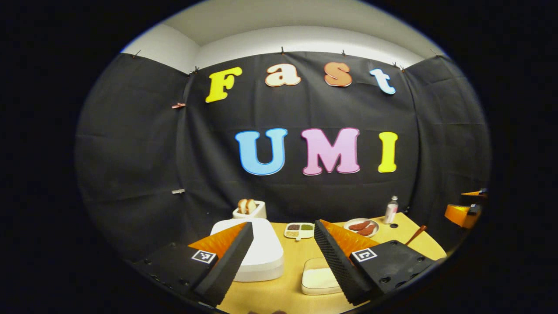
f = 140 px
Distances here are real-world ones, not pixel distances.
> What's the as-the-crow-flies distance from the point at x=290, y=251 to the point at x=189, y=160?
92.9 cm
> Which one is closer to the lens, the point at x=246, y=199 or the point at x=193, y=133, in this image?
the point at x=246, y=199
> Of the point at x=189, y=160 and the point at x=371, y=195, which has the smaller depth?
the point at x=371, y=195
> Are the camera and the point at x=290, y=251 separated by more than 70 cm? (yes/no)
no
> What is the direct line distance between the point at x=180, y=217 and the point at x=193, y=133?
73.0 cm
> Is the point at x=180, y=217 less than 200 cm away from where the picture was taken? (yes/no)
yes
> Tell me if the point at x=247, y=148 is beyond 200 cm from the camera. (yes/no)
no
